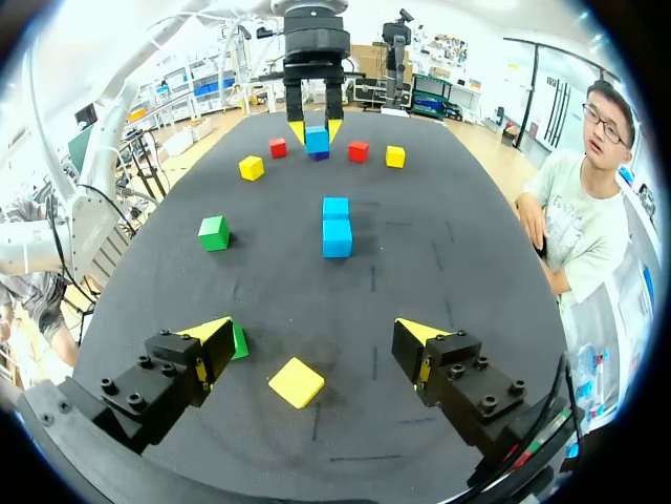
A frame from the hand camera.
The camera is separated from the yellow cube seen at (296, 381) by 14 cm.
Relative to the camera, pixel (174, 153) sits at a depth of 224 cm.
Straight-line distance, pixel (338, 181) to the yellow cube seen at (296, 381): 30 cm.
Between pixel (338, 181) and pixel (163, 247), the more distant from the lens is pixel (338, 181).
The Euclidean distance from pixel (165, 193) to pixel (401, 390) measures 180 cm.
